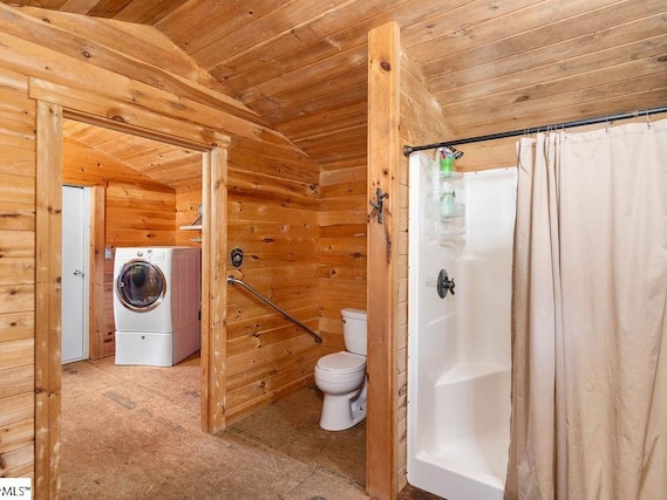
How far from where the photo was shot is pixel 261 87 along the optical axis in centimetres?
224

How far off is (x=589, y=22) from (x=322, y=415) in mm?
2528

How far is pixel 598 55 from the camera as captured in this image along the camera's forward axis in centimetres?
160

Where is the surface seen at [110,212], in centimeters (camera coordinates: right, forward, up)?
(-239, 384, 40)

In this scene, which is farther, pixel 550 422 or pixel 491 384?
pixel 491 384

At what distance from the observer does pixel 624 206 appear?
1.24 metres

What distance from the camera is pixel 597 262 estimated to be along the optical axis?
128cm

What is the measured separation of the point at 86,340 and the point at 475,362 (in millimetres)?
3769

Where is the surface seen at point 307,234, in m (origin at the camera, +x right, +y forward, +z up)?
(-0.22, 3.04, 0.13)

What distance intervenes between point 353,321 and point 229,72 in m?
1.87

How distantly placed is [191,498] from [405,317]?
4.39 feet

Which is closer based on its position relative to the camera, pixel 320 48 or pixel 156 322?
pixel 320 48

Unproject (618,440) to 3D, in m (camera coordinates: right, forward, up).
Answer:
(1.01, 1.24, -0.68)

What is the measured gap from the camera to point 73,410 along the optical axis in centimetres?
258

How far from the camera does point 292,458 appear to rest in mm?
2012

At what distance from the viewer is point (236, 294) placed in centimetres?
239

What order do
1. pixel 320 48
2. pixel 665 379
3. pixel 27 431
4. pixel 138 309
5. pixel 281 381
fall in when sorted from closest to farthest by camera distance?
pixel 665 379 → pixel 27 431 → pixel 320 48 → pixel 281 381 → pixel 138 309

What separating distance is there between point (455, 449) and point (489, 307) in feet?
3.17

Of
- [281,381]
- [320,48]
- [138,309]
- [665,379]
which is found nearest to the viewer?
[665,379]

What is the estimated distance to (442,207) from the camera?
208cm

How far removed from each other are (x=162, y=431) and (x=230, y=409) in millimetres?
437

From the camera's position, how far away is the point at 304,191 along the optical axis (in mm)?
2967

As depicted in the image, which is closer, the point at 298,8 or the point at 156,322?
the point at 298,8
